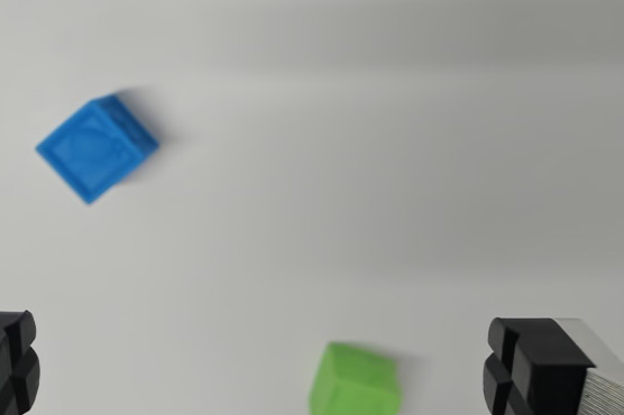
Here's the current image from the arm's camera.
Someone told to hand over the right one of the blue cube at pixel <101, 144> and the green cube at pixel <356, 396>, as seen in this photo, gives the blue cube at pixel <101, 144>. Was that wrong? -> Yes.
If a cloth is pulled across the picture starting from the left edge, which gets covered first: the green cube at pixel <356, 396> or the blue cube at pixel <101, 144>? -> The blue cube.
